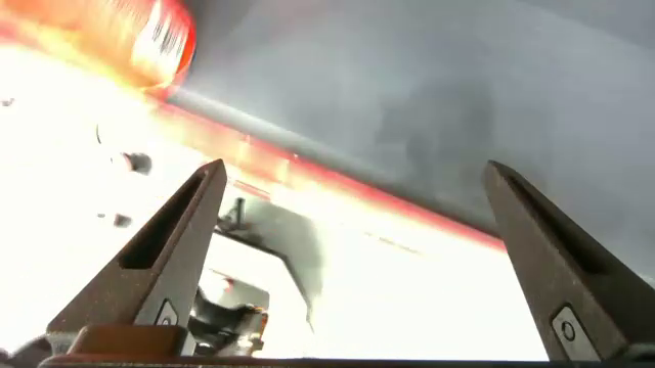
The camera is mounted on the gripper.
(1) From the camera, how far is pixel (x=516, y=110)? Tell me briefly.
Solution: 20.7 cm, roughly.
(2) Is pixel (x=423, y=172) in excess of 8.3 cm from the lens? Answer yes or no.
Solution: Yes
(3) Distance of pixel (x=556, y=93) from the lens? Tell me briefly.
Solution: About 20.8 cm.
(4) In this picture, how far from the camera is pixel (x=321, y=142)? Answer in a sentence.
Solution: I'd estimate 20.1 cm.
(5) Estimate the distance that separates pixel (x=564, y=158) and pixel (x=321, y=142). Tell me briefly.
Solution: Somewhere around 14.8 cm.
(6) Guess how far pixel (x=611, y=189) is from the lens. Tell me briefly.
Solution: 20.2 cm, roughly.
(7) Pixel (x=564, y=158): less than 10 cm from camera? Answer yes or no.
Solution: No
